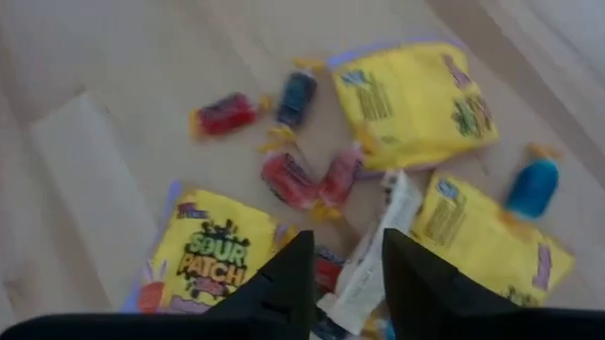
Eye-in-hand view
Operator: The Sour Patch packet @ (207, 254) is the target. How far do I shift sideways and vertically to align (inches)?
Robot: left: 2.5 inches; down: 1.5 inches
Operator: What is the distance between the camera and the Sour Patch packet @ (207, 254) (inches)?
Robot: 6.7 inches
